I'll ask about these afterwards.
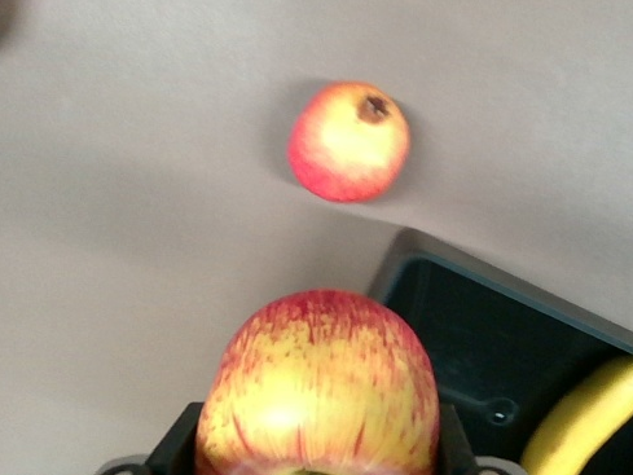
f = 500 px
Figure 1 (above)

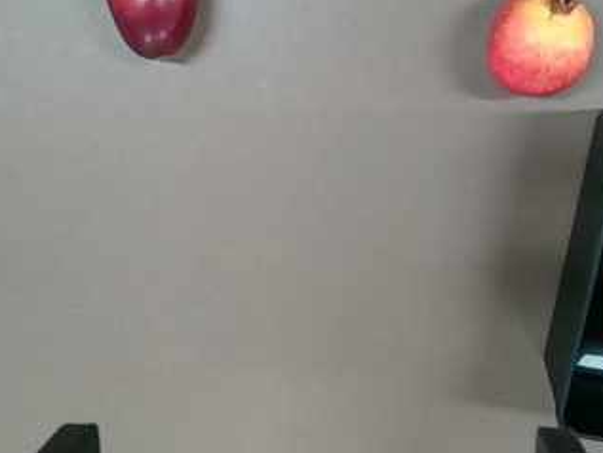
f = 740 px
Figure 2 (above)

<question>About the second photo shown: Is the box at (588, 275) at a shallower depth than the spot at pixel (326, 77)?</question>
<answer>yes</answer>
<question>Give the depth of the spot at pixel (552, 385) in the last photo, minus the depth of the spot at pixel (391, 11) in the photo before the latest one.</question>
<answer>21.9 centimeters</answer>
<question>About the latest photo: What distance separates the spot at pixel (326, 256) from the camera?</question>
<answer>around 62.1 centimeters</answer>
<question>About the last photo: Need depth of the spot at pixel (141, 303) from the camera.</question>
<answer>around 65.1 centimeters</answer>
